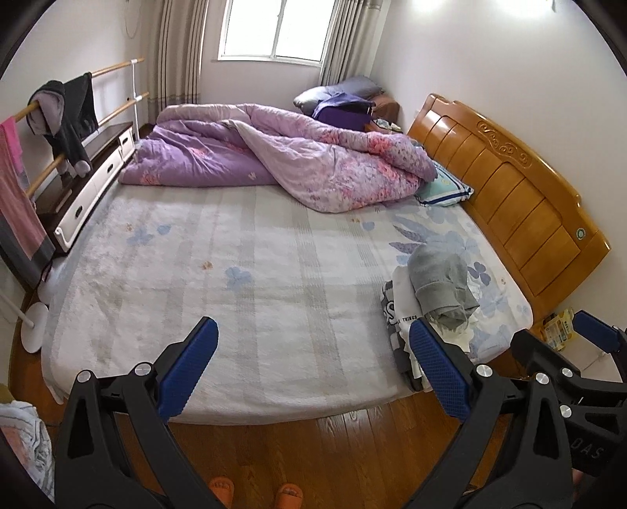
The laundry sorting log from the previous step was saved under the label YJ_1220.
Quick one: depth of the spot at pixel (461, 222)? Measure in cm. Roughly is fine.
118 centimetres
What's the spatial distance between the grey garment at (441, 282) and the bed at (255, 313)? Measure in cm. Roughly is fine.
50 centimetres
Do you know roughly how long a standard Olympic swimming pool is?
An Olympic swimming pool is 50 metres long.
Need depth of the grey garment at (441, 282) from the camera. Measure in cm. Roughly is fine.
55 centimetres
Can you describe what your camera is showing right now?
I see a bedroom with a large bed, a rumpled floral duvet, a wooden headboard, some clothes and a window, with black and blue gripper fingers in the foreground.
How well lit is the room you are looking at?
Brightly lit
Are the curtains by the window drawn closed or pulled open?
The curtains are pulled open to the sides of the window.
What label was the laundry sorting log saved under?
YJ_1220
